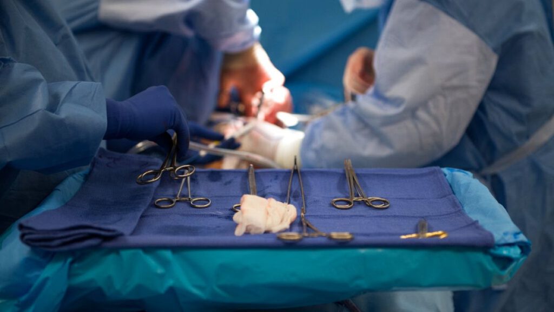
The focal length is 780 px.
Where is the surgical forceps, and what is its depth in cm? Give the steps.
Pixel: (304, 220)
Edges: (290, 170), (318, 236)
Apparent size = √((318 − 290)² + (236 − 170)²) = 72 px
Actual size ≈ 8.5 cm
Distance = focal length × actual size / apparent size = 780 × 8.5 / 72 = 92.1 cm
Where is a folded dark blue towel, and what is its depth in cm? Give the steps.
Pixel: (215, 227)
Edges: (22, 220), (485, 207)
Apparent size = √((485 − 22)² + (220 − 207)²) = 463 px
Actual size ≈ 60.5 cm
Distance = focal length × actual size / apparent size = 780 × 60.5 / 463 = 101.9 cm
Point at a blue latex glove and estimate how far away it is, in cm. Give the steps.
Pixel: (147, 118)
Edges: (107, 112), (188, 125)
Apparent size = √((188 − 107)² + (125 − 112)²) = 82 px
Actual size ≈ 11.5 cm
Distance = focal length × actual size / apparent size = 780 × 11.5 / 82 = 109.4 cm
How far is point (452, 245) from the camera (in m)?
0.933
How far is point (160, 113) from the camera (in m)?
1.096
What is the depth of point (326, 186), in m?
1.107
